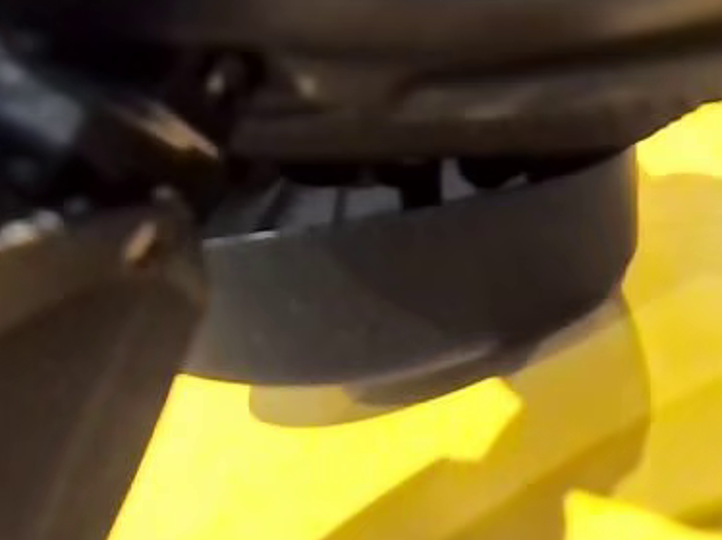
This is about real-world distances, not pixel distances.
Question: need distance pixel (715, 286) to pixel (620, 220)
Tell me briefly.
Answer: 4.0 centimeters

Question: From where this photo was taken, how far away is pixel (454, 398)? Tell me briefly.
Answer: Roughly 12.4 centimeters from the viewpoint.

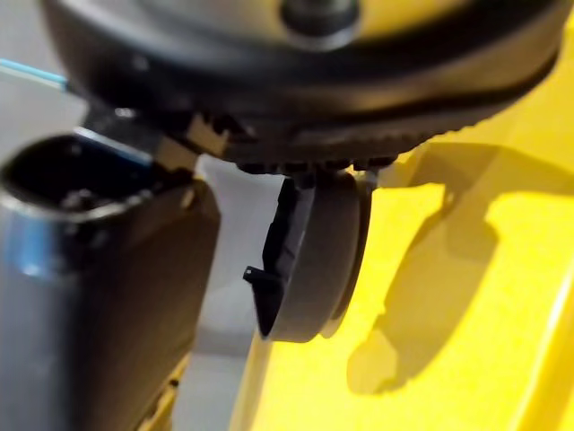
Question: need distance pixel (321, 413) to pixel (295, 320)
Tell me briefly.
Answer: 6.8 centimeters

Question: From where this photo was taken, how far away is pixel (515, 277)? Tell me briefly.
Answer: Roughly 8.0 centimeters from the viewpoint.

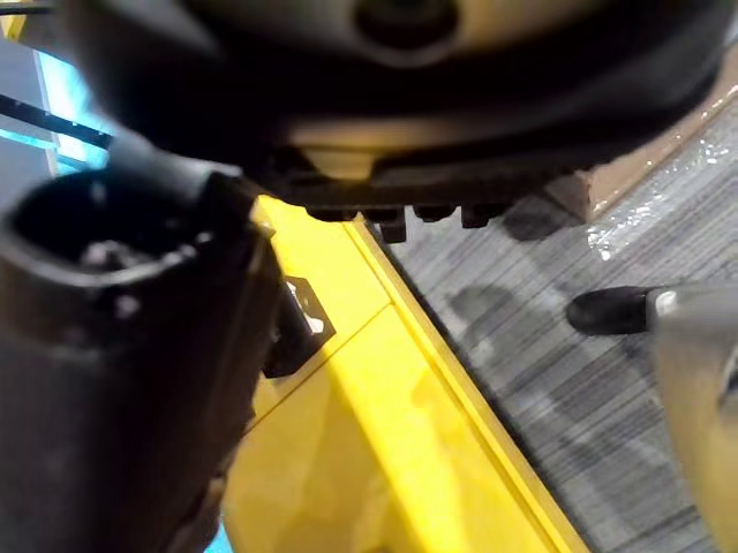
Question: need distance pixel (337, 308) to pixel (566, 161)
Tell me briefly.
Answer: 43.4 centimeters

Question: From where this photo was taken, how far away is pixel (710, 120)? Tell me briefly.
Answer: Roughly 47.2 centimeters from the viewpoint.

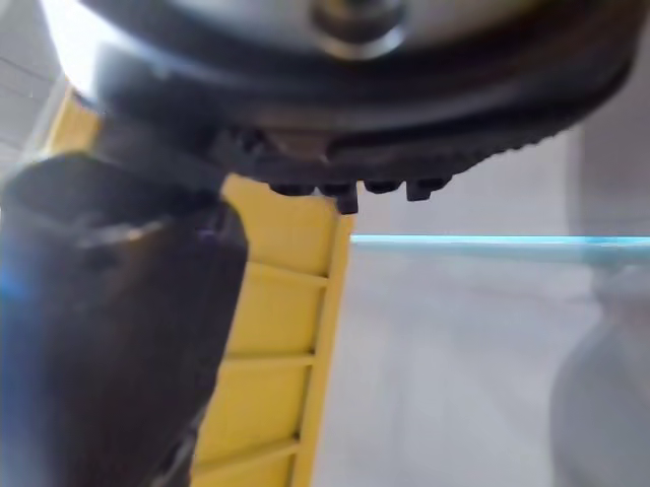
Question: need distance pixel (205, 353) to pixel (489, 41)
Tell me briefly.
Answer: 7.1 centimeters

Question: From where this photo was taken, how far away is pixel (489, 41)? Tell me briefly.
Answer: Roughly 4.3 centimeters from the viewpoint.

